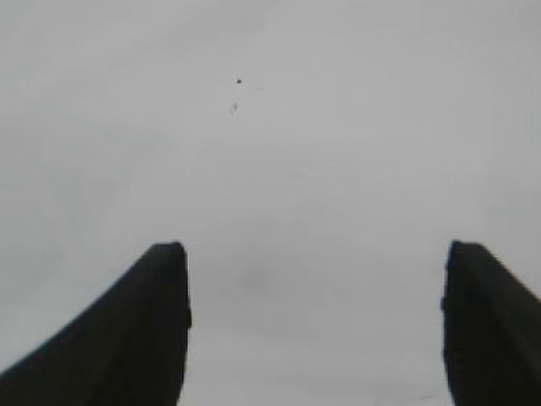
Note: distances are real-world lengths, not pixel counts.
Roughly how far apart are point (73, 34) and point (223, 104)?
0.398 ft

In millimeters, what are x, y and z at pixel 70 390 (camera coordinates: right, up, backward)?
(-21, -20, -81)

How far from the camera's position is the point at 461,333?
112 millimetres

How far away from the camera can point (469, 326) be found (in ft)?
0.351

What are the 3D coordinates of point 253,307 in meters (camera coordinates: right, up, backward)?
(-0.008, -0.050, -0.352)

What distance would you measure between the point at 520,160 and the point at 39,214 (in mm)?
261

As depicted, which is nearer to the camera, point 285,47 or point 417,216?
point 417,216

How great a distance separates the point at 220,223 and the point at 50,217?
91 mm

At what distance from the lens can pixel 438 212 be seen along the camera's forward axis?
37.2cm

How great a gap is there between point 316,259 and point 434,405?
0.088 metres

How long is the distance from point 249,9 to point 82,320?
15.88 inches

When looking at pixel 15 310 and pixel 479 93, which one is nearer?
pixel 15 310

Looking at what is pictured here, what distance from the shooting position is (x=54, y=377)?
84 millimetres

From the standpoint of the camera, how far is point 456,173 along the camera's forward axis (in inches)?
15.16

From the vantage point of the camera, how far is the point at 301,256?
365 mm

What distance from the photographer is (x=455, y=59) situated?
43.4 cm

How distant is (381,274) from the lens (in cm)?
35.5

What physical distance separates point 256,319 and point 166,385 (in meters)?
0.238

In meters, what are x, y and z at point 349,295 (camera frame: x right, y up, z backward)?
(0.038, -0.044, -0.351)

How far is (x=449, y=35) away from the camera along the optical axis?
446 millimetres

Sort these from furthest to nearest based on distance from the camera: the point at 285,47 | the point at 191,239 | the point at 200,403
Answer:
the point at 285,47, the point at 191,239, the point at 200,403

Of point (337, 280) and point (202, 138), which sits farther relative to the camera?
point (202, 138)

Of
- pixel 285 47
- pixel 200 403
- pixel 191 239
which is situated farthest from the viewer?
pixel 285 47
